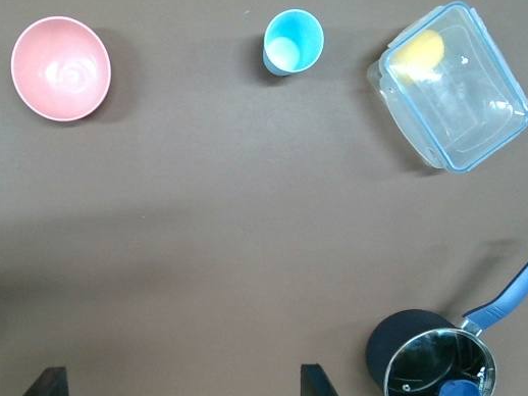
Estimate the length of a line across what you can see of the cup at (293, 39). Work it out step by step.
Actual size ≈ 8.4 cm
Edges: (293, 9), (293, 72)
Size in pixels = 72 − 9 = 63 px
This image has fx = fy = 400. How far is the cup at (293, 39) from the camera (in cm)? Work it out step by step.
Depth = focal length × actual size / size in pixels = 400 × 8.4 / 63 = 53.3 cm
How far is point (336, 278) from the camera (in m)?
0.640
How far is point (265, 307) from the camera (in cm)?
64.7
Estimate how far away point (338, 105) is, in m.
0.591
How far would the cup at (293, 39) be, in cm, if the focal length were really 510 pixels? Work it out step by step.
Depth = focal length × actual size / size in pixels = 510 × 8.4 / 63 = 68.0 cm
